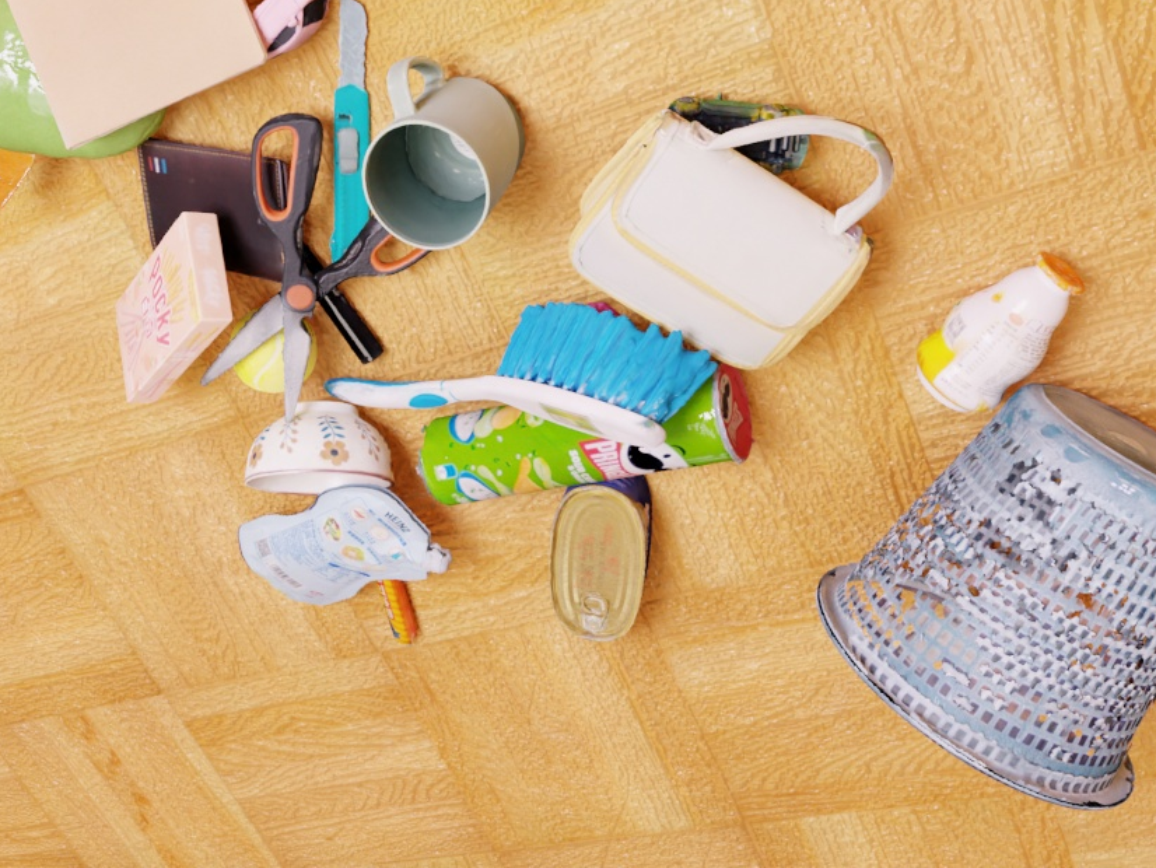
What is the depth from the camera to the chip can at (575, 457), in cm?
91.8
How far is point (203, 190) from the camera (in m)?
0.918
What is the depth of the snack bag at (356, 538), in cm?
102.7
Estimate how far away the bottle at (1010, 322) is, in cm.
80.7
